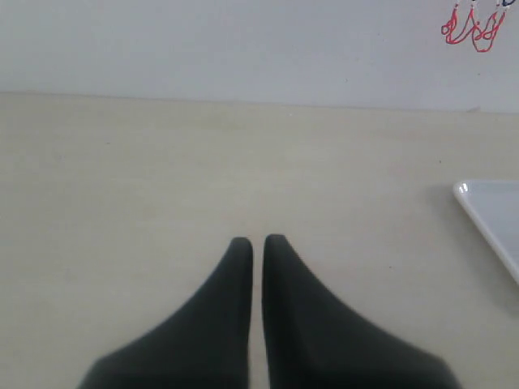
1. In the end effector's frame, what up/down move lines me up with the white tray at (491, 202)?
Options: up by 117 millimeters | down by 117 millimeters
down by 117 millimeters
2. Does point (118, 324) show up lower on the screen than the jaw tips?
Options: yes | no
yes
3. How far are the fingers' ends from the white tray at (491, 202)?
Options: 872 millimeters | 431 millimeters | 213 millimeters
431 millimeters
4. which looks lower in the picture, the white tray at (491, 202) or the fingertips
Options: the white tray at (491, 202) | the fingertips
the fingertips
